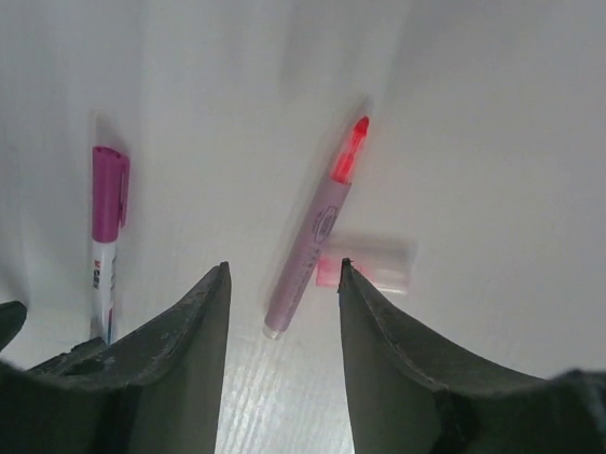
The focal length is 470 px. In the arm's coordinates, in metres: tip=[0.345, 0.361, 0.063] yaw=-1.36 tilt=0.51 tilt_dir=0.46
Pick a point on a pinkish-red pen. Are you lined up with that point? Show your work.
Pinkish-red pen: at (331, 193)
Where the gripper would land: (301, 214)
Gap right in the image ≈ 0.012 m
Gap up in the image ≈ 0.011 m
Image right, in the arm's axes = (cos(yaw), sin(yaw)) = (cos(-1.36), sin(-1.36)) = (0.209, -0.978)
Image up, in the arm's axes = (-sin(yaw), cos(yaw)) = (0.978, 0.209)
Move = gap right × image right + gap up × image up = 0.012 × (0.209, -0.978) + 0.011 × (0.978, 0.209) = (0.013, -0.009) m
Goal = tip + move = (0.345, 0.361) + (0.013, -0.009) = (0.358, 0.352) m
Length of the move = √(0.013² + (-0.009)²) = 0.016 m
Lined up (within 0.02 m)? 0.016 < 0.02, so yes
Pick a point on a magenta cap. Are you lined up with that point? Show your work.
Magenta cap: at (109, 162)
Where the gripper would land: (301, 214)
Gap right in the image ≈ -0.079 m
Gap up in the image ≈ 0.022 m
Image right, in the arm's axes = (cos(yaw), sin(yaw)) = (cos(-1.36), sin(-1.36)) = (0.209, -0.978)
Image up, in the arm's axes = (-sin(yaw), cos(yaw)) = (0.978, 0.209)
Move = gap right × image right + gap up × image up = -0.079 × (0.209, -0.978) + 0.022 × (0.978, 0.209) = (0.005, 0.082) m
Goal = tip + move = (0.345, 0.361) + (0.005, 0.082) = (0.350, 0.443) m
Length of the move = √(0.005² + 0.082²) = 0.082 m
Lined up (within 0.02 m)? 0.082 ≥ 0.02, so no
